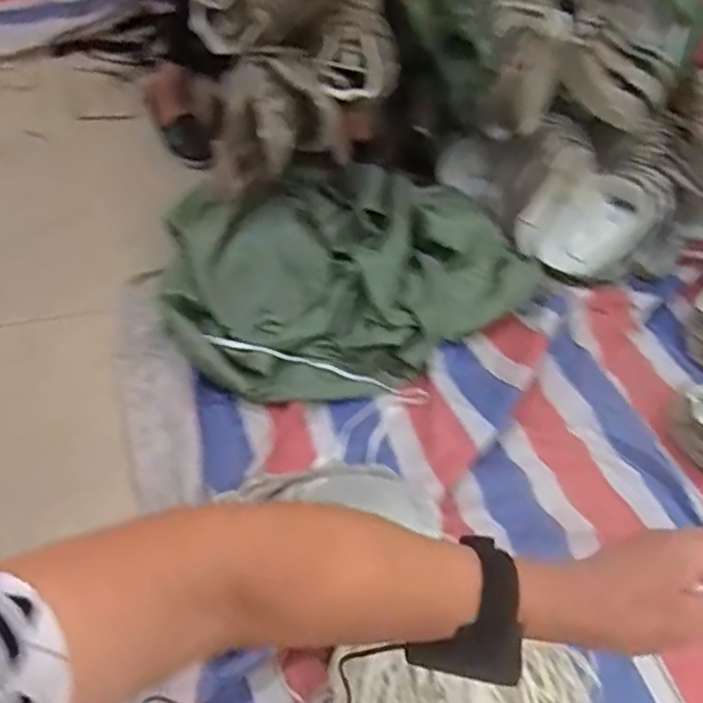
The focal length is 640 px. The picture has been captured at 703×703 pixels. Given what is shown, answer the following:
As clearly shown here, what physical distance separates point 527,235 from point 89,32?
4.023 ft

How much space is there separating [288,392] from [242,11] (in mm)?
590

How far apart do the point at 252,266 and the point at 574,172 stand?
0.646 meters

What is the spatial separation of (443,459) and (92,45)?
1.326m

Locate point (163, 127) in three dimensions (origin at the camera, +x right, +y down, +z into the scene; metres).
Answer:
(-0.403, -0.482, 1.371)

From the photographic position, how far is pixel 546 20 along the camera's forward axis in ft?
3.866

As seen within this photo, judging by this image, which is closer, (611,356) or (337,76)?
(337,76)

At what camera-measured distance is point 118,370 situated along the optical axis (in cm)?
98.9

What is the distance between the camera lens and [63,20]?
1576 millimetres

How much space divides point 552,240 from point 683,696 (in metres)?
0.763

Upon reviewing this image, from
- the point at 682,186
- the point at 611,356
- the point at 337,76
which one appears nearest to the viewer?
the point at 337,76

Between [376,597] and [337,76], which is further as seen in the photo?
[337,76]

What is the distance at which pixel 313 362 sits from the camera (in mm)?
1024

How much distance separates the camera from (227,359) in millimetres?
1015

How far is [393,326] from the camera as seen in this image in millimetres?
1028

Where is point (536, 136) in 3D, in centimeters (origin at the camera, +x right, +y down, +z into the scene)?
(34.9, -40.6, 120.3)

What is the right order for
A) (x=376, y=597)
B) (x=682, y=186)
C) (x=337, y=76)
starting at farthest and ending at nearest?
(x=682, y=186) > (x=337, y=76) > (x=376, y=597)

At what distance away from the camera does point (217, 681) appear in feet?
2.349

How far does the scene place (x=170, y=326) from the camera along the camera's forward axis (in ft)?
3.373

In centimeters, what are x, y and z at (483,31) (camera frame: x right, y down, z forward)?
(26.1, -63.4, 126.4)

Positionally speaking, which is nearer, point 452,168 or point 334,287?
point 334,287

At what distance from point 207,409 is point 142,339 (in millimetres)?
166

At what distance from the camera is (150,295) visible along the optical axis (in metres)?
1.074
